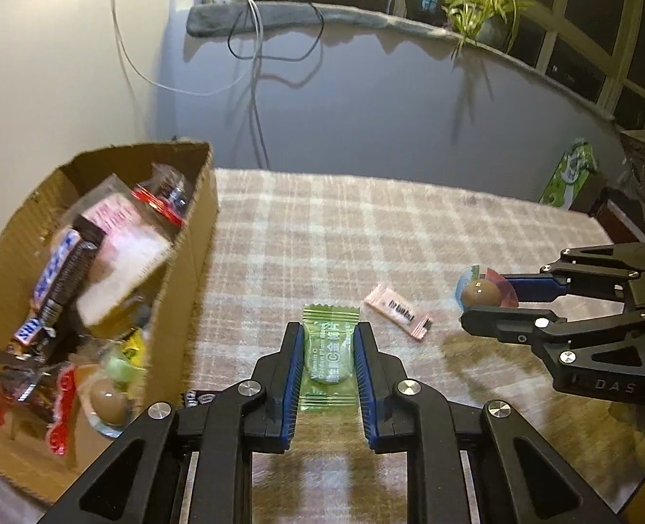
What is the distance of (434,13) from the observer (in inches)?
19.98

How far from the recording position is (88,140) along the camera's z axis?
30.8 centimetres

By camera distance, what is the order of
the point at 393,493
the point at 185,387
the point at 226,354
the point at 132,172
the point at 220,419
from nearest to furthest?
the point at 220,419 < the point at 393,493 < the point at 185,387 < the point at 226,354 < the point at 132,172

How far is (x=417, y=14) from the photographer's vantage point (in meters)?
0.521

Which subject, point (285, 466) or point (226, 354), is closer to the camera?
point (285, 466)

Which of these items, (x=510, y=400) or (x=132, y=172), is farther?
(x=132, y=172)

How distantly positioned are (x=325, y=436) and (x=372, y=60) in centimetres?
68.0

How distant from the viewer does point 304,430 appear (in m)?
0.145

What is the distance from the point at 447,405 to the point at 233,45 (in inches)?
27.54

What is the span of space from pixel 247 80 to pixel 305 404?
0.668 metres

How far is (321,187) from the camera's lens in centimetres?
30.1

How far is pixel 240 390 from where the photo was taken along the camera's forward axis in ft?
0.259

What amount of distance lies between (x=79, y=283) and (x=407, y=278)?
0.779ft

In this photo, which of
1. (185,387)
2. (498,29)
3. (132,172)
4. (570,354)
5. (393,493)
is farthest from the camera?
(498,29)

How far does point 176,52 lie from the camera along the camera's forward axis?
1.602 ft

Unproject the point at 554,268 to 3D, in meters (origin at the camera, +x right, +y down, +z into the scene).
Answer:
(0.145, 0.005, 0.146)

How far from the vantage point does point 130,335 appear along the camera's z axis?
0.506 feet

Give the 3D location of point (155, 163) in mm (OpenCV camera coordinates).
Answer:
(-149, -86, 225)

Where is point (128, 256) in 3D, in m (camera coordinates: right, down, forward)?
(-0.126, -0.003, 0.164)

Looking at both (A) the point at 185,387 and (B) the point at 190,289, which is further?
(B) the point at 190,289

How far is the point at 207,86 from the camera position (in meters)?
0.562

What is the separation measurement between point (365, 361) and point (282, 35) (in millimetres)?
655

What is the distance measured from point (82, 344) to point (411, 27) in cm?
74.0
